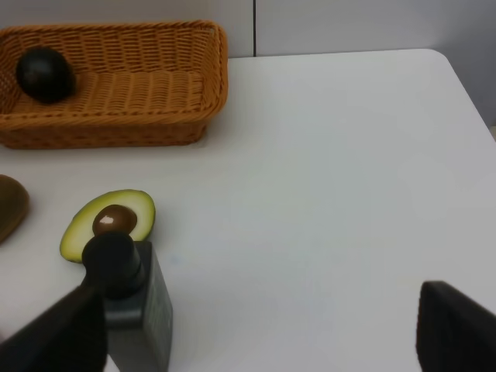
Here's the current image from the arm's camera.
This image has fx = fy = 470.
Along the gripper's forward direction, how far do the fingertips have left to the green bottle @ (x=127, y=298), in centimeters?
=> 15.6 centimeters
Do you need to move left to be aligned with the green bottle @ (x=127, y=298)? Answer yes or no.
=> yes
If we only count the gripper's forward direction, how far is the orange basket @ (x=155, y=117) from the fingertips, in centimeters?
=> 37.5 centimeters
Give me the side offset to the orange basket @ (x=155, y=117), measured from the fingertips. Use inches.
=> 3.8 inches left
